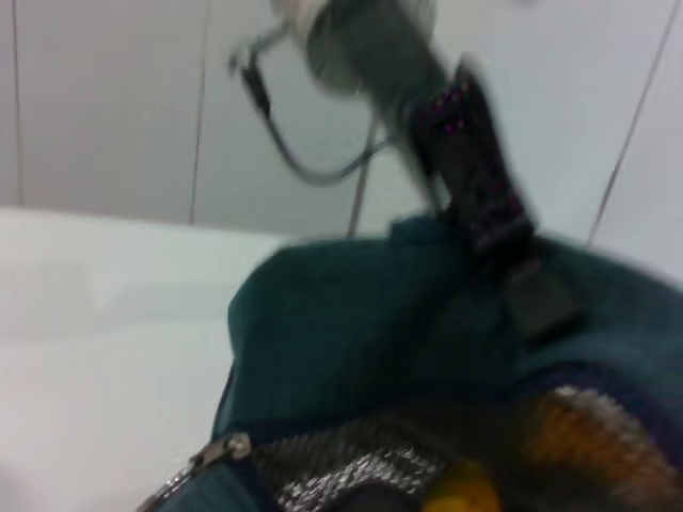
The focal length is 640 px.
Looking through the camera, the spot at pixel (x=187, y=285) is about 0.559 metres away.
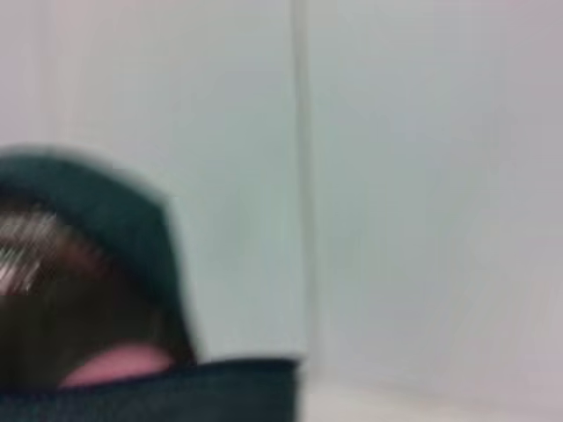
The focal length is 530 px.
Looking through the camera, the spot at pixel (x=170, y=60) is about 0.523 metres away.
